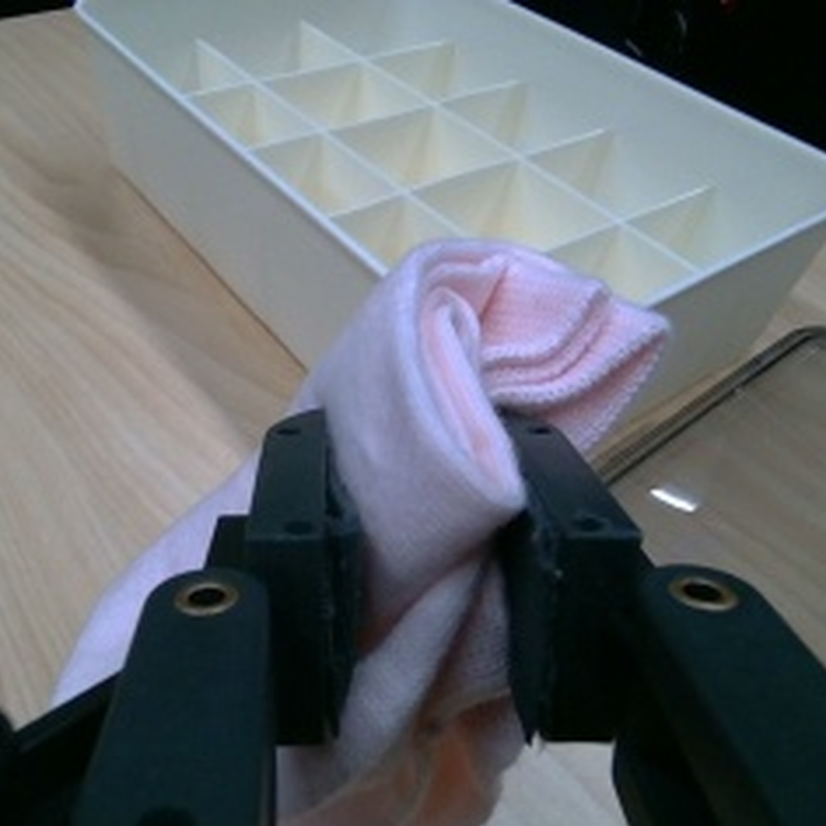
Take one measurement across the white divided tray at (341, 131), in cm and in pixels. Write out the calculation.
Real size: about 30.2 cm
Edges: (111, 145), (823, 234)
Size in the image = sqrt((823 - 111)^2 + (234 - 145)^2) = 718 px
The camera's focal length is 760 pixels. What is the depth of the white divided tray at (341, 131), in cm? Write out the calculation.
Distance from the camera = focal length * real size / size in the image = 760 * 30.2 / 718 = 32.0 cm
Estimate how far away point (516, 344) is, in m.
0.107
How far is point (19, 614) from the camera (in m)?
0.218
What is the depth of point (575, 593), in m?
0.073
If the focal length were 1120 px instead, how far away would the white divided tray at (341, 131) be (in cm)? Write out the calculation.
Distance from the camera = focal length * real size / size in the image = 1120 * 30.2 / 718 = 47.1 cm
